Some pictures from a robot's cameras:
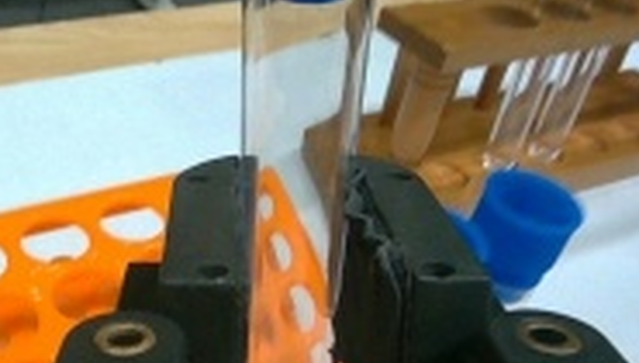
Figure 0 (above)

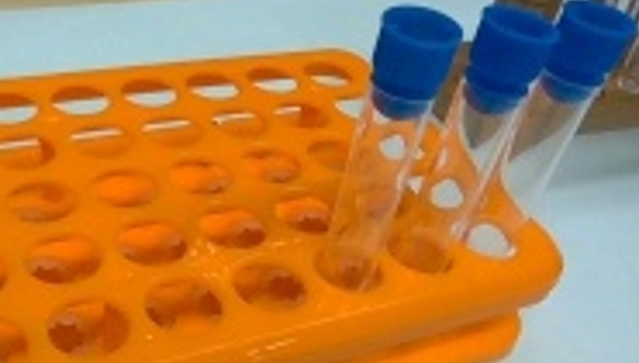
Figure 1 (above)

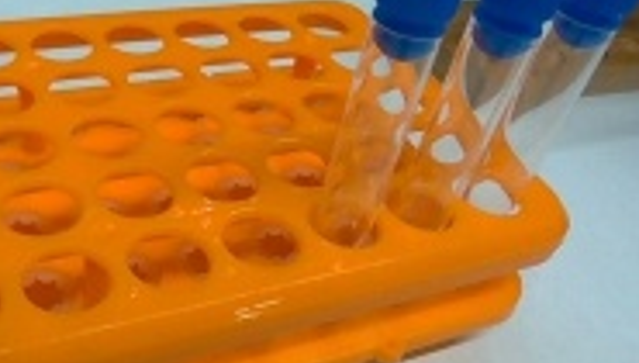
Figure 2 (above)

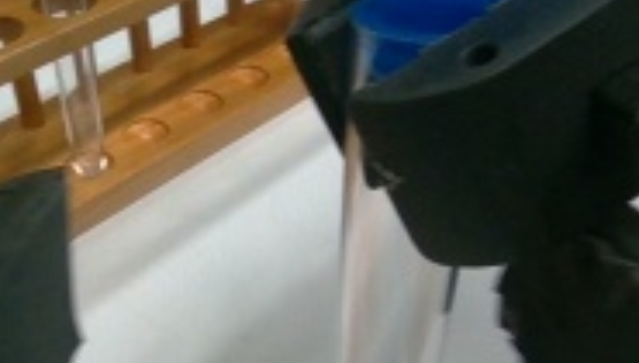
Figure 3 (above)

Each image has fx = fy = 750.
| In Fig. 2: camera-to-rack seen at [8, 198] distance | 16.3 cm. |
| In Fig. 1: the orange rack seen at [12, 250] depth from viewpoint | 17.2 cm. |
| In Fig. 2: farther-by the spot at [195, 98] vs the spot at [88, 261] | 5.3 cm. |
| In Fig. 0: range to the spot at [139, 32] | 45.1 cm. |
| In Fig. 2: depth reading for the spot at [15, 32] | 21.3 cm. |
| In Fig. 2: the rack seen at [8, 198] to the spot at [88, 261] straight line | 2.6 cm. |
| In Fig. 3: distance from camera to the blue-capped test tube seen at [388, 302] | 8.1 cm. |
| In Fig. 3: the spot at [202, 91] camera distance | 33.6 cm. |
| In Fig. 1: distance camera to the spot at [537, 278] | 21.1 cm. |
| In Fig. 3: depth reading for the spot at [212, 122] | 31.9 cm. |
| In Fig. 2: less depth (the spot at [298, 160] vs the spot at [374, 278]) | The spot at [374, 278]. |
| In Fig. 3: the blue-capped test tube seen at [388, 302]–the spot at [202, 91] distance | 26.8 cm. |
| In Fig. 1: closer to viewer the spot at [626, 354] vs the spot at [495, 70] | The spot at [495, 70]. |
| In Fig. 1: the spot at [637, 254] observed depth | 30.8 cm. |
